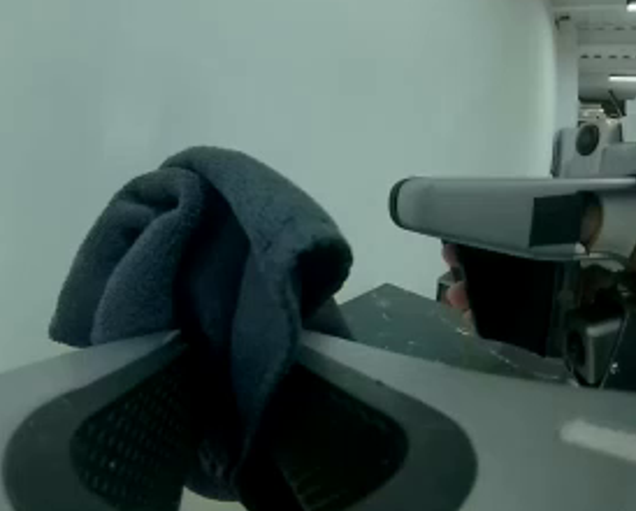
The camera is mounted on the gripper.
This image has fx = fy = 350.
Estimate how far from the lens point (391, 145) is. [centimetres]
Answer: Maybe 61.3 centimetres.
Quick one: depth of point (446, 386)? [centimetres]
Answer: Roughly 8.1 centimetres from the viewpoint.
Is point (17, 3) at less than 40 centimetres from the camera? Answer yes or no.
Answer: yes
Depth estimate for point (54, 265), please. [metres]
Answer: It's about 0.242 metres away.
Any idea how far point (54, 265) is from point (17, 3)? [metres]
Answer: They're about 0.218 metres apart.
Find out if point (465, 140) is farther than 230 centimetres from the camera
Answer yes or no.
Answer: no
